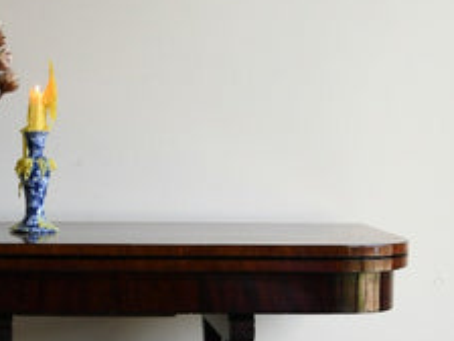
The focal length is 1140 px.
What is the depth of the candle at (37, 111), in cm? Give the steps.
Edges: (37, 85), (35, 132)
Physical size ≈ 9.7 cm
Size in the image = sqrt((37 - 35)^2 + (132 - 85)^2) = 47 px
Distance = focal length * physical size / size in the image = 1140 * 9.7 / 47 = 235.3 cm
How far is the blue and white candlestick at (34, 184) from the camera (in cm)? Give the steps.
Edges: (38, 131), (33, 239)
Physical size ≈ 22.6 cm
Size in the image = sqrt((38 - 33)^2 + (239 - 131)^2) = 108 px
Distance = focal length * physical size / size in the image = 1140 * 22.6 / 108 = 238.6 cm
